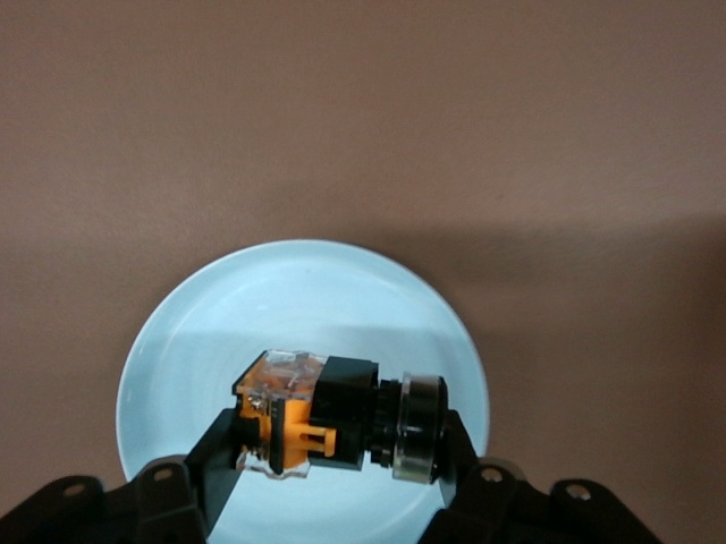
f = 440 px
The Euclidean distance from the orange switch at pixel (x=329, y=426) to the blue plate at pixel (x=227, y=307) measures 115mm.
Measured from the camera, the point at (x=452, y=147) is 233mm away.
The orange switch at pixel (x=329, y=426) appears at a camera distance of 135mm.
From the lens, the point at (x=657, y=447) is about 258mm away.
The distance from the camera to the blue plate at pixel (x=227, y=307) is 227mm.
